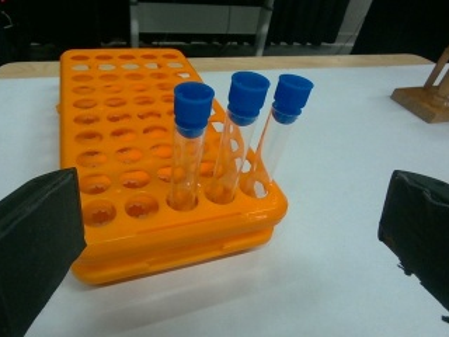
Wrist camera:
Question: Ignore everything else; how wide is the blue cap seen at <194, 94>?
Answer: around 1.4 cm

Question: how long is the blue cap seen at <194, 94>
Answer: around 2.3 cm

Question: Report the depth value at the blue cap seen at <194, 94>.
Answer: around 12.6 cm

